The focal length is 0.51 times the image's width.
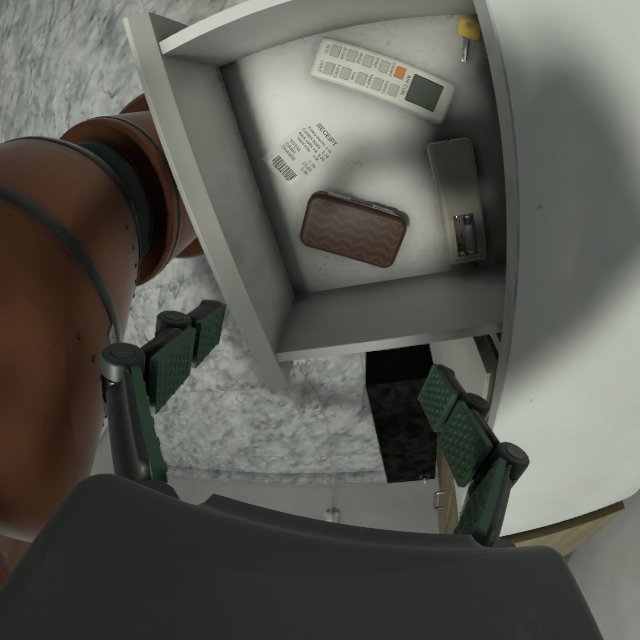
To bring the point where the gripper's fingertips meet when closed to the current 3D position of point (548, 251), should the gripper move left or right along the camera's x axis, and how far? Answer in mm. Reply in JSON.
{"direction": "right", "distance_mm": 130}

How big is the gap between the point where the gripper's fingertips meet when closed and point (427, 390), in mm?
60

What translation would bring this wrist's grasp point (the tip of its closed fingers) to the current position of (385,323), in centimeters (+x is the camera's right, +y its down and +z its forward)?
(6.0, -1.8, 14.4)

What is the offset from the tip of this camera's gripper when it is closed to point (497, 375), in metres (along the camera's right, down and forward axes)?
(0.139, 0.023, 0.063)

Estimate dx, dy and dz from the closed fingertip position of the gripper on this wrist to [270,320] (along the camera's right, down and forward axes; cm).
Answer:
(-5.3, -2.1, 15.2)

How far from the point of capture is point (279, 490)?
6.052ft

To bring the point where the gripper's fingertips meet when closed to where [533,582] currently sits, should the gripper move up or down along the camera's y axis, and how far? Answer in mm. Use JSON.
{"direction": "down", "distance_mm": 23}

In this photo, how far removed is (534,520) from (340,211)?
0.576m

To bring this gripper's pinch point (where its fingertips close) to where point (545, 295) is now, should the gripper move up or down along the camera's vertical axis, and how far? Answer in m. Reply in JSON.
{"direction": "up", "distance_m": 0.037}

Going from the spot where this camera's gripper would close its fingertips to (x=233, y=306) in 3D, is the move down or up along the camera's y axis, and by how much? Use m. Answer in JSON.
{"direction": "up", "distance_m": 0.033}

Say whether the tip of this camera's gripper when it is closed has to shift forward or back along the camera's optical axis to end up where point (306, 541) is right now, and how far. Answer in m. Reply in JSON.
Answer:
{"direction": "back", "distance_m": 0.130}

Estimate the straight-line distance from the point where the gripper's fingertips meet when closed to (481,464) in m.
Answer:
0.092

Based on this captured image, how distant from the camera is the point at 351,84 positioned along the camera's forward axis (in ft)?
0.797

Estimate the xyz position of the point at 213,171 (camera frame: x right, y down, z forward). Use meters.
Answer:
(-0.087, -0.122, 0.239)

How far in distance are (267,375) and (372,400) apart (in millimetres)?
644

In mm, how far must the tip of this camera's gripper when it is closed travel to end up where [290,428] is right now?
1559

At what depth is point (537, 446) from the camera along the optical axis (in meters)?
0.264

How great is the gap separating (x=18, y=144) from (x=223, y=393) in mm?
1411

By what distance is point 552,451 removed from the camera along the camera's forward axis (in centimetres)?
26.9

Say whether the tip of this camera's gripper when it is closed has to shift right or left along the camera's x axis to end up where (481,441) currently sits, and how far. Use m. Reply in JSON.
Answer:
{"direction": "right", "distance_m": 0.060}
